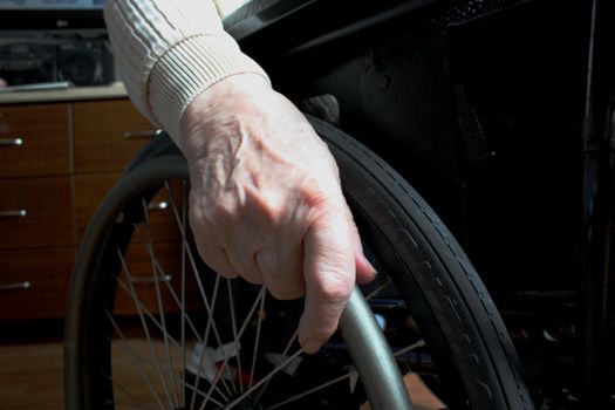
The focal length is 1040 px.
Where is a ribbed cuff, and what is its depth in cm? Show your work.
Position in the image: (192, 75)
Endpoints: (151, 107), (236, 42)
Size in pixels = √((236 − 151)² + (107 − 42)²) = 107 px
True size ≈ 7.8 cm
Distance from the camera = focal length × true size / size in pixels = 1040 × 7.8 / 107 = 75.8 cm
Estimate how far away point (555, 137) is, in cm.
87.3
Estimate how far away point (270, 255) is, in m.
0.661
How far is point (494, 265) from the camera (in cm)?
93.3
